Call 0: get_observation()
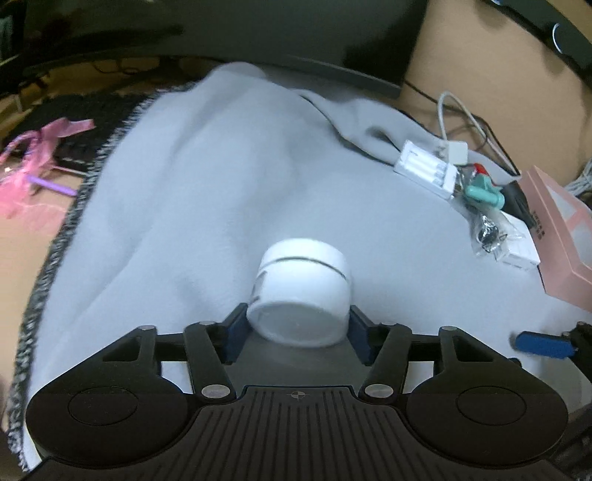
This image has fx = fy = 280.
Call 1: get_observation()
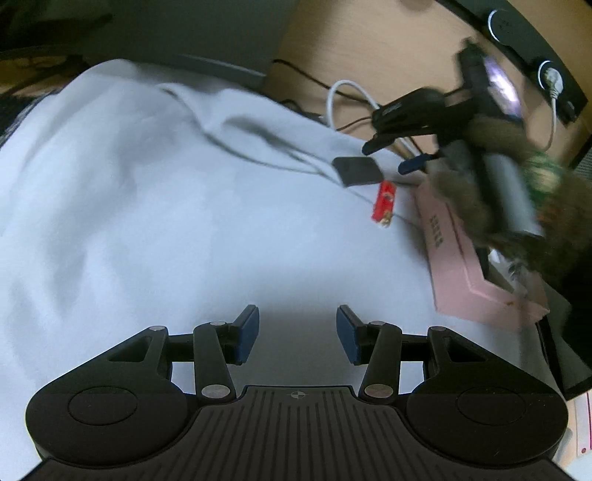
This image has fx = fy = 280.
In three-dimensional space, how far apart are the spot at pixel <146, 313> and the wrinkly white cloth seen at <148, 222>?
approximately 76 mm
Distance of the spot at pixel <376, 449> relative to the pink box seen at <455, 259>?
approximately 273 mm
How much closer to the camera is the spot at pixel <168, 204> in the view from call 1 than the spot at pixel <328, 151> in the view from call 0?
78 mm
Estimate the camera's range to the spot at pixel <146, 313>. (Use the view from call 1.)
approximately 160 mm
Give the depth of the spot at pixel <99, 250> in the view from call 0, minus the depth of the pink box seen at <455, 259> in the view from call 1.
-107 mm
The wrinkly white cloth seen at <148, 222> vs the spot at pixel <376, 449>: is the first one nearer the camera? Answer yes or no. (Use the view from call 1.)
no
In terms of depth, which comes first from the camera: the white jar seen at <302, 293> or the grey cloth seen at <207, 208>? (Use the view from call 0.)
the white jar
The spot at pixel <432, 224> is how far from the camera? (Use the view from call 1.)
approximately 323 mm
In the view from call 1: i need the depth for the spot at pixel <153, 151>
approximately 229 mm
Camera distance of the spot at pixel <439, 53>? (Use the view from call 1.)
approximately 306 mm
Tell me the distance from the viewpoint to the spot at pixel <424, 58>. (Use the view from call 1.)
approximately 319 mm
